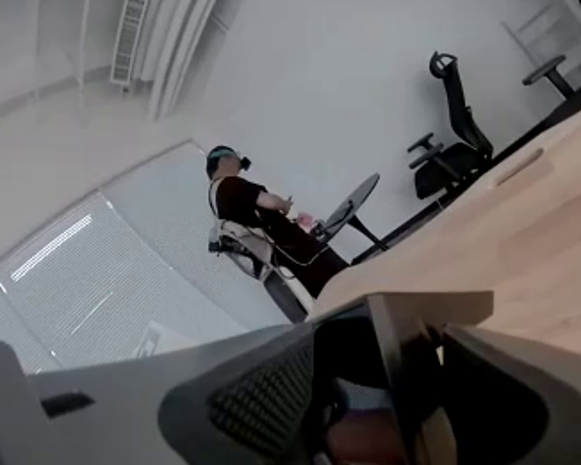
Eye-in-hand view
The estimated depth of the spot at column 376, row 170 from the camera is 214 centimeters.
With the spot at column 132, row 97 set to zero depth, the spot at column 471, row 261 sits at -227 centimeters.
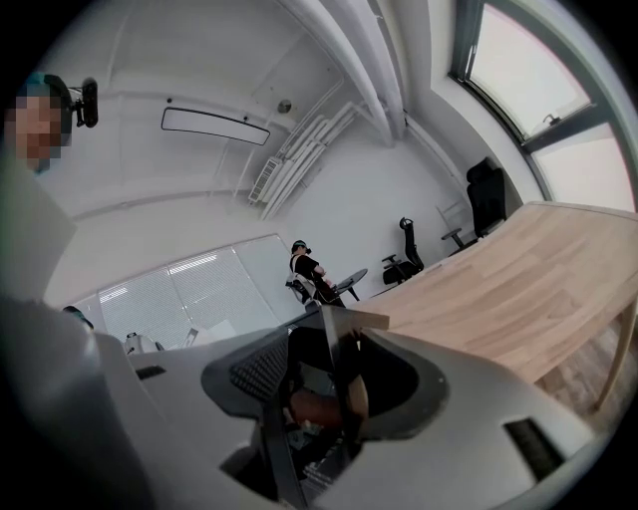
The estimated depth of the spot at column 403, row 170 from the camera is 193 centimeters.
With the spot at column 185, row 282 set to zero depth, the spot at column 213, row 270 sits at 34 centimeters.
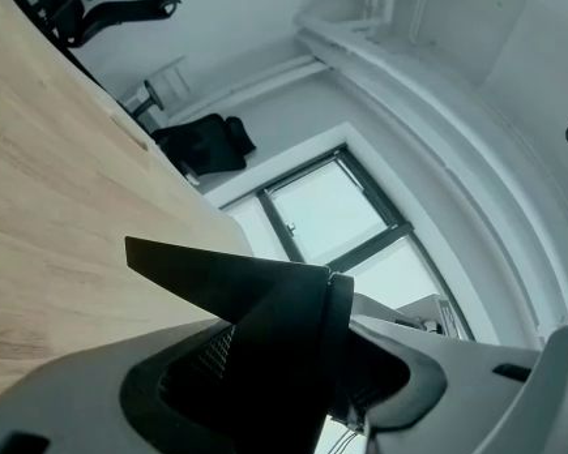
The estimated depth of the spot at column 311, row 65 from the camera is 148 centimeters.
